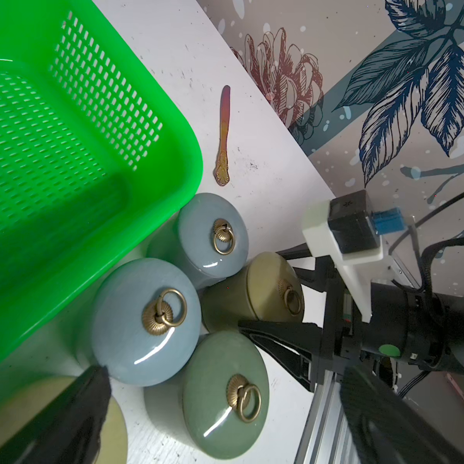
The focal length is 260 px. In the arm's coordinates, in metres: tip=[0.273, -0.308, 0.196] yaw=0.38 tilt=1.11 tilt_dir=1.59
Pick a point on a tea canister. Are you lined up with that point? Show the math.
Tea canister: pixel (210, 406)
Where the gripper would land if it went straight down: (139, 380)
Error right in the picture ≈ 0.051 m
Error up in the picture ≈ -0.015 m
Picture right, in the arm's axes = (cos(yaw), sin(yaw)) = (cos(0.38), sin(0.38)) = (0.929, 0.371)
Picture up, in the arm's axes = (-sin(yaw), cos(yaw)) = (-0.371, 0.929)
Move = error right × picture right + error up × picture up = 0.051 × (0.929, 0.371) + (-0.015) × (-0.371, 0.929) = (0.053, 0.005) m
New position = tip + move = (0.273, -0.308) + (0.053, 0.005) = (0.326, -0.303) m
Distance to move = √(0.053² + 0.005²) = 0.053 m
Lined up (within 0.02 m)? 0.053 ≥ 0.02, so no
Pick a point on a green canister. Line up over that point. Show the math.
Green canister: pixel (261, 294)
Where the gripper would land if it went straight down: (139, 380)
Error right in the picture ≈ 0.101 m
Error up in the picture ≈ 0.066 m
Picture right, in the arm's axes = (cos(yaw), sin(yaw)) = (cos(0.38), sin(0.38)) = (0.929, 0.371)
Picture up, in the arm's axes = (-sin(yaw), cos(yaw)) = (-0.371, 0.929)
Move = error right × picture right + error up × picture up = 0.101 × (0.929, 0.371) + 0.066 × (-0.371, 0.929) = (0.069, 0.099) m
New position = tip + move = (0.273, -0.308) + (0.069, 0.099) = (0.342, -0.209) m
Distance to move = √(0.069² + 0.099²) = 0.121 m
Lined up already (within 0.02 m)? 0.121 ≥ 0.02, so no
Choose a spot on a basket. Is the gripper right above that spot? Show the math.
Basket: pixel (32, 153)
Where the gripper would land if it went straight down: (139, 380)
Error right in the picture ≈ -0.111 m
Error up in the picture ≈ 0.183 m
Picture right, in the arm's axes = (cos(yaw), sin(yaw)) = (cos(0.38), sin(0.38)) = (0.929, 0.371)
Picture up, in the arm's axes = (-sin(yaw), cos(yaw)) = (-0.371, 0.929)
Move = error right × picture right + error up × picture up = -0.111 × (0.929, 0.371) + 0.183 × (-0.371, 0.929) = (-0.171, 0.129) m
New position = tip + move = (0.273, -0.308) + (-0.171, 0.129) = (0.102, -0.179) m
Distance to move = √((-0.171)² + 0.129²) = 0.214 m
Lined up (within 0.02 m)? 0.214 ≥ 0.02, so no
